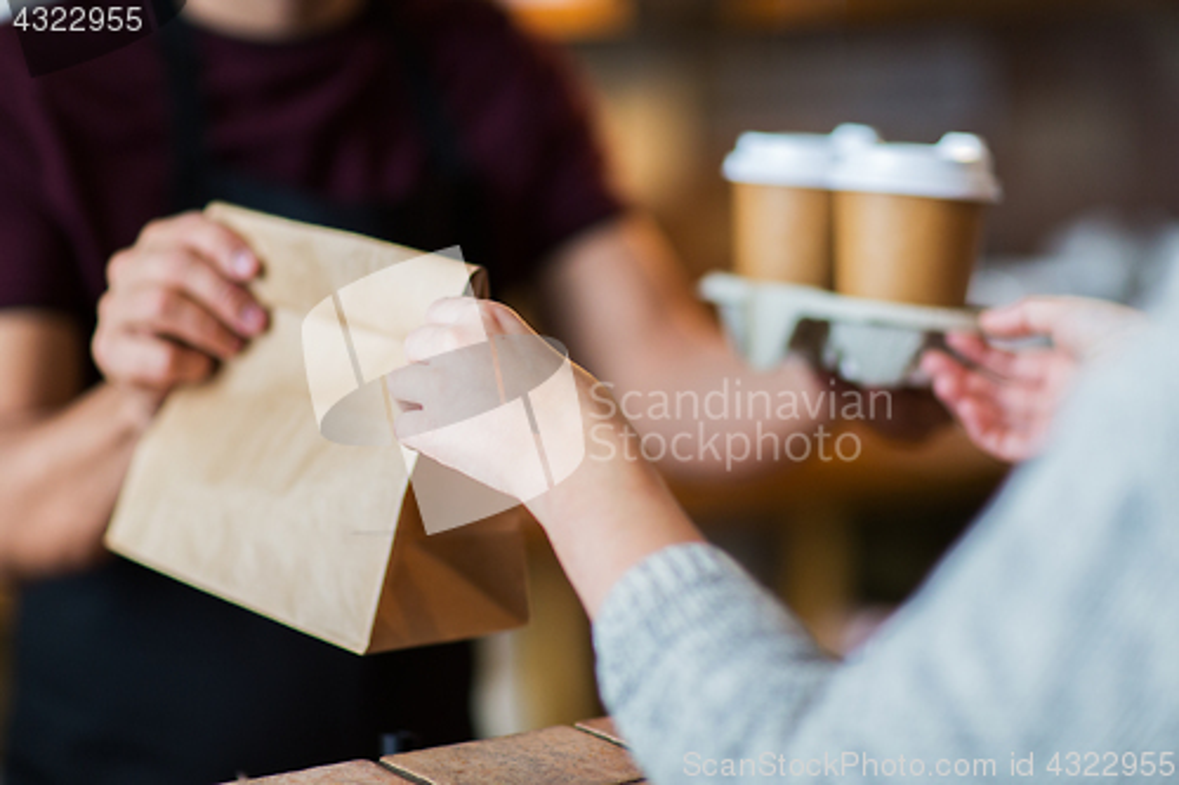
A gripper closing on the disposable coffee cup near (x=911, y=220) needs an opening of about 4.0 inches.
Tip to tip, the white plastic cup lid near (x=920, y=170) measures about 3.8 inches.
